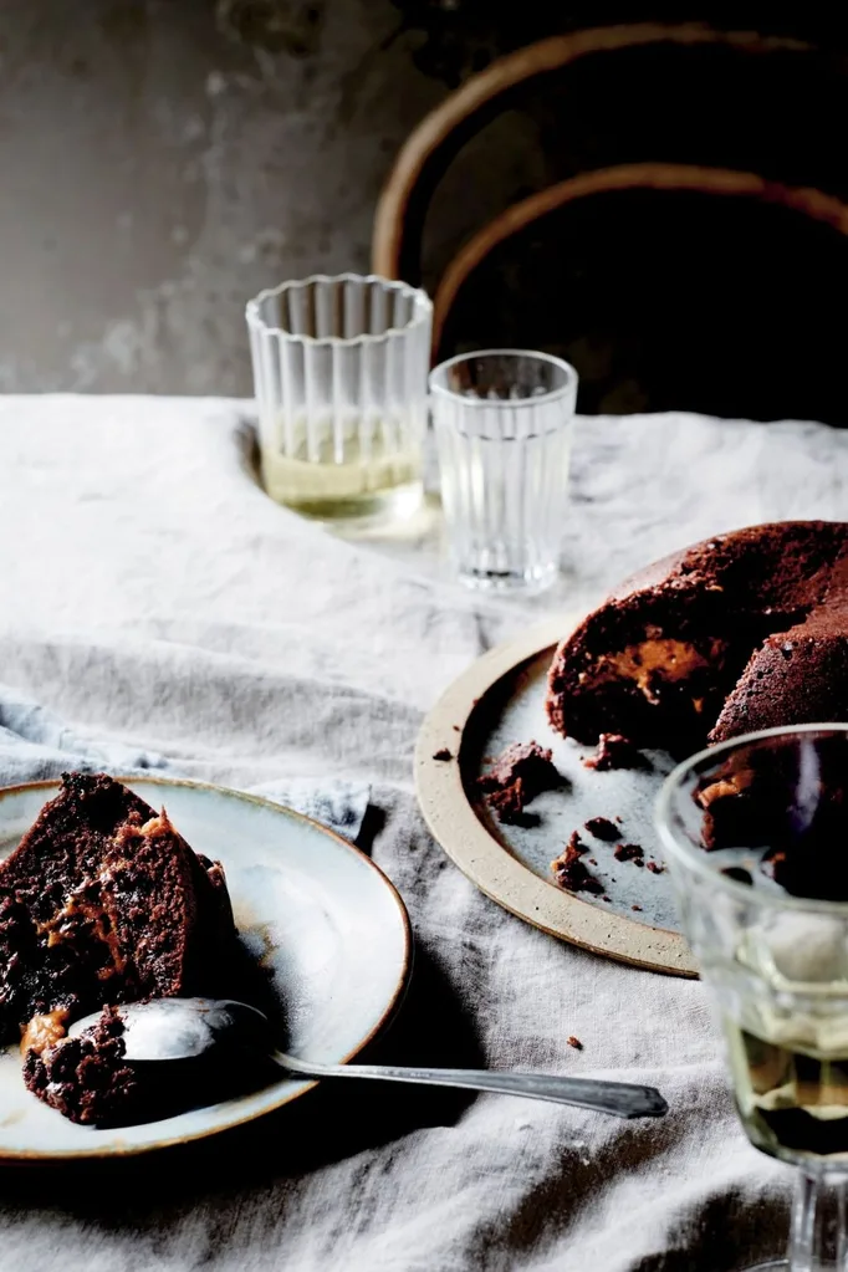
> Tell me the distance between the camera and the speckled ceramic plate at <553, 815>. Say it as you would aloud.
Eighty centimetres.
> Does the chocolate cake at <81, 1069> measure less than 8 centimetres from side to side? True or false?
True.
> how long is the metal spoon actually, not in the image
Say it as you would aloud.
Sixteen centimetres.
